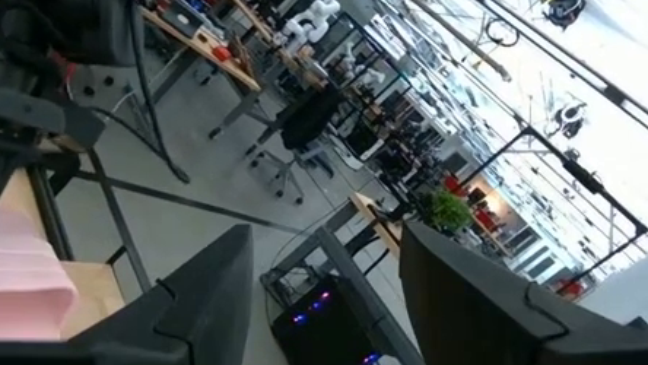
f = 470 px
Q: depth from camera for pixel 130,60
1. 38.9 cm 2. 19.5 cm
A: 1
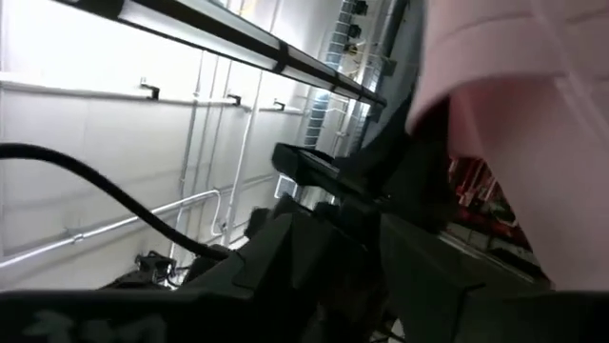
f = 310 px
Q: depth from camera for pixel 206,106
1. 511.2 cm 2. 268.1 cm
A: 2
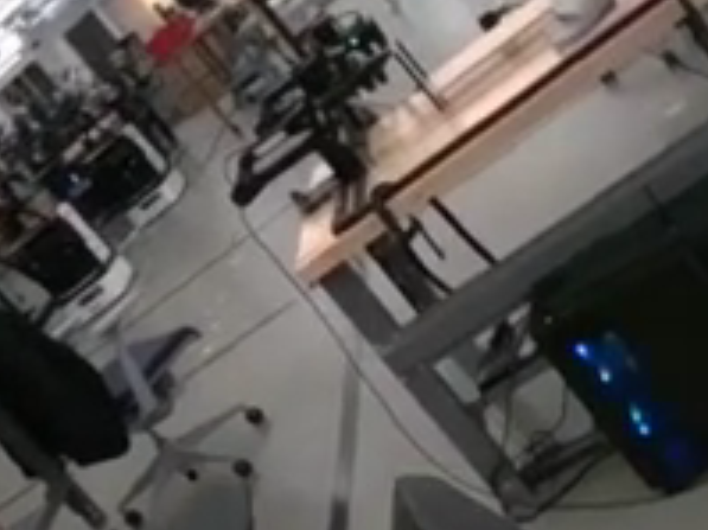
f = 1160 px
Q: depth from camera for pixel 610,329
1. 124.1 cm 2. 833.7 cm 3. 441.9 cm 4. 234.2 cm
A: 4
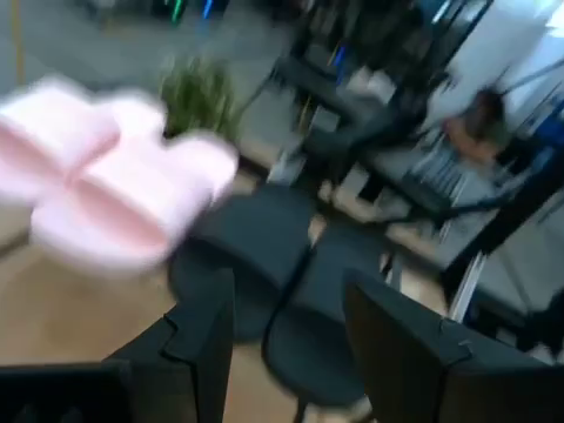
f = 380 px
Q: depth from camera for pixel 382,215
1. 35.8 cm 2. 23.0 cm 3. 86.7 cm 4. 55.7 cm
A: 3
